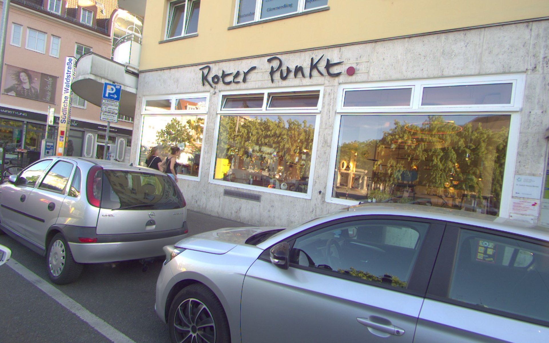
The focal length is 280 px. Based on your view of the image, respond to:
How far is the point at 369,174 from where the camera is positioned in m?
11.2

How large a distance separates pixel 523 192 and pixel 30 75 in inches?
1154

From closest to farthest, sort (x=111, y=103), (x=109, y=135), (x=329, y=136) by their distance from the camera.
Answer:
(x=329, y=136), (x=111, y=103), (x=109, y=135)

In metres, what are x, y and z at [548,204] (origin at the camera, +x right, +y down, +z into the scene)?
(4.99, 0.45, 5.16)

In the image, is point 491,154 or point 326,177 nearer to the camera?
point 326,177

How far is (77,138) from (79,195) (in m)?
25.4

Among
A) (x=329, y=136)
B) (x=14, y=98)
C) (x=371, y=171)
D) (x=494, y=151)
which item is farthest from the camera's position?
(x=14, y=98)

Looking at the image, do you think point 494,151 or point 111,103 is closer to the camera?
point 494,151

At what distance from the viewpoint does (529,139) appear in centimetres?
466

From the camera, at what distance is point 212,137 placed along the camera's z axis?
8258 millimetres

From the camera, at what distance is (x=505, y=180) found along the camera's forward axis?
17.9 feet

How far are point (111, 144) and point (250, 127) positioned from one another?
15.7 metres

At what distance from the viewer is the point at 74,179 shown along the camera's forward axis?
3.36 meters

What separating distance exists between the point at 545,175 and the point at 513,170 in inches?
15.7

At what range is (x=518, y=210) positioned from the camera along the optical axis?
15.5ft

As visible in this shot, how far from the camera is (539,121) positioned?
461 cm

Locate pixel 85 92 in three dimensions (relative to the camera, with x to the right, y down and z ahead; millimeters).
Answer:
(-7496, -3296, 11148)

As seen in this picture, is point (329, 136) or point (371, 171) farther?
point (371, 171)

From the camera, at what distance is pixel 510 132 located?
19.3ft

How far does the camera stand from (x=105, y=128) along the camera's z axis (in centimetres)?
2466

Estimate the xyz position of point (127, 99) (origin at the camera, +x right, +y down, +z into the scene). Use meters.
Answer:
(-5.92, -3.06, 11.30)

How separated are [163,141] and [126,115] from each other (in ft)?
25.4

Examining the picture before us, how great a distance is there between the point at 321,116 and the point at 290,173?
5908 millimetres
